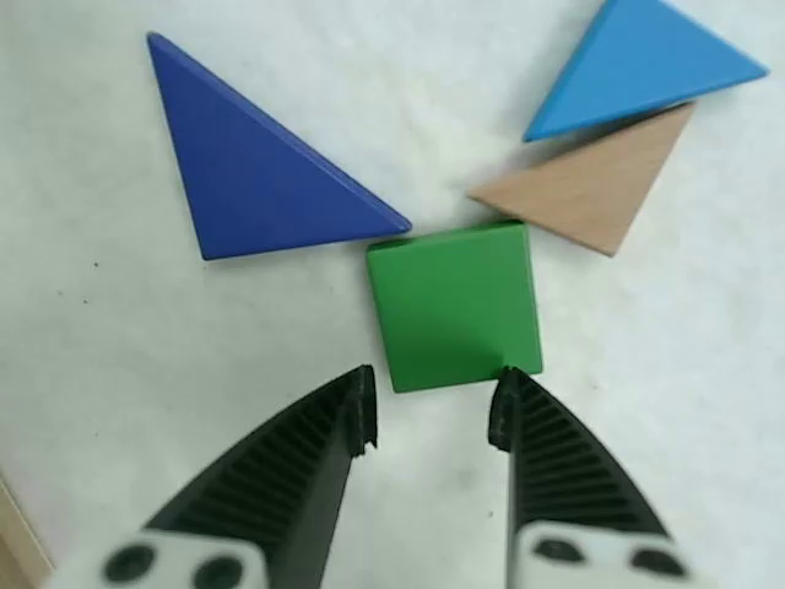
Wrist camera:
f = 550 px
Q1. Is a rightward move in the image the correct choice for getting from the green square to the dark blue triangle located at x=263, y=193?
[A] yes
[B] no
A1. B

Q2. If x-coordinates increased from the right edge toward the left edge, would the tan triangle located at x=584, y=195 have a lower x-coordinate than the green square?
[A] yes
[B] no
A2. A

Q3. After an up-down flip of the picture, where would the tan triangle located at x=584, y=195 sit relative to the dark blue triangle located at x=263, y=193: right or left?
[A] right
[B] left
A3. A

